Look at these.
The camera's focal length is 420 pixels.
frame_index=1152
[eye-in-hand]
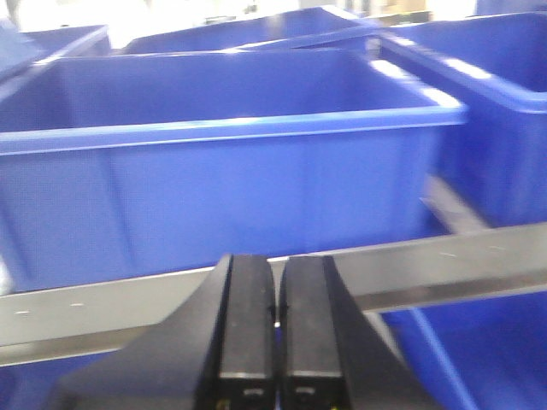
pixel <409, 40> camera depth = 74.1 cm.
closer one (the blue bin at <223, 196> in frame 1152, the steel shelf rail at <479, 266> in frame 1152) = The blue bin.
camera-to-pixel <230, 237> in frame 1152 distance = 43.0 cm.
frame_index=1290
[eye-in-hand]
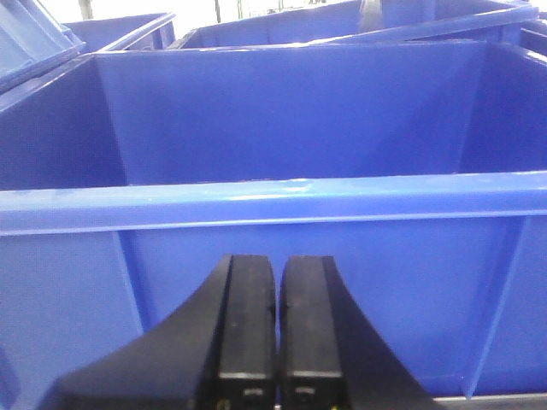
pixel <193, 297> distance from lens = 9.8 cm.
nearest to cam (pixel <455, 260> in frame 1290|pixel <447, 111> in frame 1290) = Pixel <455, 260> in frame 1290.
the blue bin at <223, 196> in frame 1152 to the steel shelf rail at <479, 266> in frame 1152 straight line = 29.9 cm.
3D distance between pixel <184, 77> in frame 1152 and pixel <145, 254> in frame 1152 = 35.4 cm.
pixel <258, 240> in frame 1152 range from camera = 43.9 cm.
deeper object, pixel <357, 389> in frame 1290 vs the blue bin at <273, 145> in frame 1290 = The blue bin at <273, 145> in frame 1290.
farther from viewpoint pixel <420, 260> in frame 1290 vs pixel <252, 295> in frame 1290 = Pixel <420, 260> in frame 1290.
